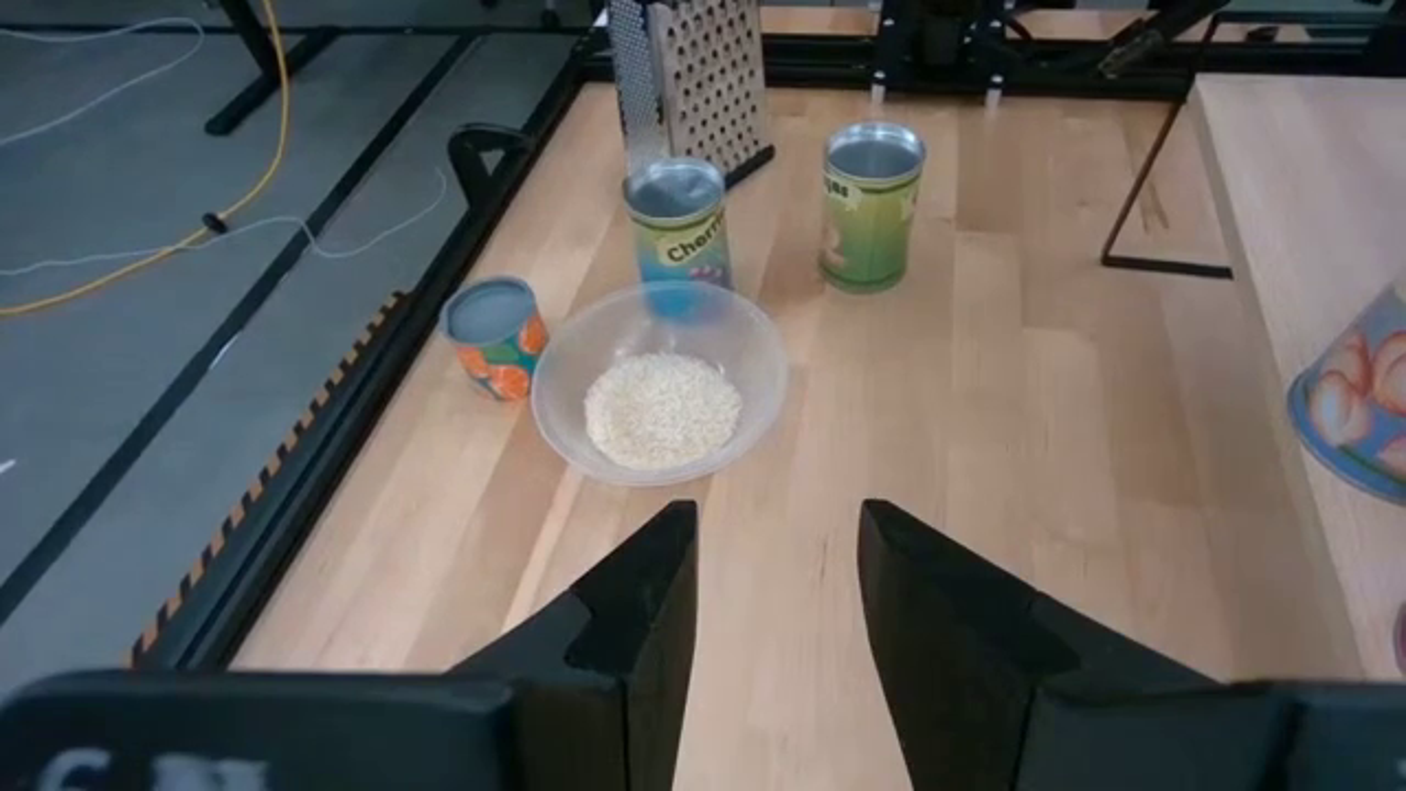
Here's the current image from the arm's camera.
wondering how long the can located at (875,152) is
(in m)

0.115 meters.

Tell me how far into the scene the bowl located at (682,317) sits, measured from the camera. (in m)

0.485 meters.

Does the can located at (875,152) stretch wider than 0.09 meters?

Nope.

